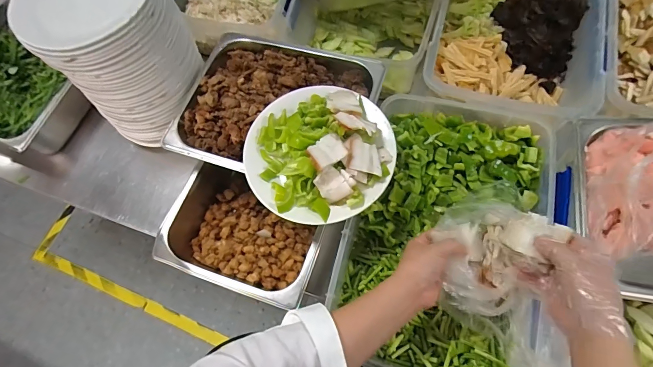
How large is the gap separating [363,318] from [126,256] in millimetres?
1514

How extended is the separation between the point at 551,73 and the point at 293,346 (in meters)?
0.693

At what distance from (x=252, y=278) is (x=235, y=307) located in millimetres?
871

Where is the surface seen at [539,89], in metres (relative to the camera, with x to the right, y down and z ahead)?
(0.411, -0.181, 0.687)

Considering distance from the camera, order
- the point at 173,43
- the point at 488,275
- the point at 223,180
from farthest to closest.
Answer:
the point at 223,180
the point at 173,43
the point at 488,275

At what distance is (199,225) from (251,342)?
1.227 ft

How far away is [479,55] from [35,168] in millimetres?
970

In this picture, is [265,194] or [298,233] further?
[298,233]

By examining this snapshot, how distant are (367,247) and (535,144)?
0.307 m

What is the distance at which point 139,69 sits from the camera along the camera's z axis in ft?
1.988

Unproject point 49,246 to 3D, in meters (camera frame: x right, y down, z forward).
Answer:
(-1.416, 0.321, 1.821)

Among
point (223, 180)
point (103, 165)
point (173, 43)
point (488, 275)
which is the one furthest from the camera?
point (103, 165)

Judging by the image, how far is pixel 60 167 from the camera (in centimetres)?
85.2

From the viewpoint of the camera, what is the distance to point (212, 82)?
1.951 feet

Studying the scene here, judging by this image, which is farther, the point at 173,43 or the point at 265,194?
the point at 173,43

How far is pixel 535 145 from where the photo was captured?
0.555m

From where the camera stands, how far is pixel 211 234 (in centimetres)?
62.9

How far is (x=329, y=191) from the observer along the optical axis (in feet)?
1.566

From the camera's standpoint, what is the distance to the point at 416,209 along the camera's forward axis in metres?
0.563

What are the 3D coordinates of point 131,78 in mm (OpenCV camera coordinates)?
(-335, -180, 609)

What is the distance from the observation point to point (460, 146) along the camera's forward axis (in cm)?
59.0

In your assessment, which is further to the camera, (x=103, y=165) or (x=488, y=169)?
(x=103, y=165)

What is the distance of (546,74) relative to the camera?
0.692 m
